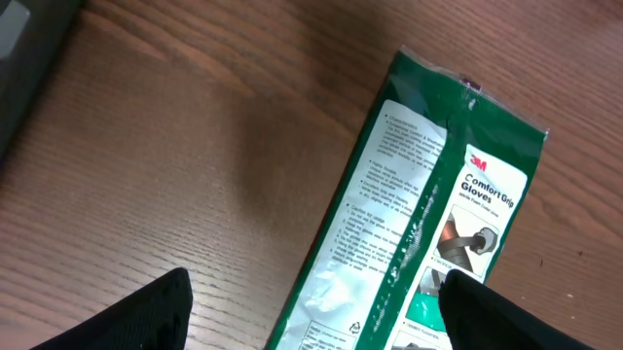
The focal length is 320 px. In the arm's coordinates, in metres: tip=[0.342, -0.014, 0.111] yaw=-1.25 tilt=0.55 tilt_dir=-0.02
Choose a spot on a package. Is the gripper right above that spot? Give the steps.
Package: at (429, 197)
Where the gripper would land: (275, 234)
Offset right in the image: about 0.107 m
Offset up in the image: about 0.026 m
Image right, in the arm's axes = (cos(yaw), sin(yaw)) = (cos(-1.25), sin(-1.25)) = (0.315, -0.949)
Image up, in the arm's axes = (-sin(yaw), cos(yaw)) = (0.949, 0.315)
Move = offset right * image right + offset up * image up = 0.107 * (0.315, -0.949) + 0.026 * (0.949, 0.315) = (0.058, -0.093) m
Target = tip + move = (0.342, -0.014) + (0.058, -0.093) = (0.400, -0.107) m
Distance to move = sqrt(0.058^2 + (-0.093)^2) = 0.110 m
Lined up (within 0.02 m)? 0.110 >= 0.02, so no
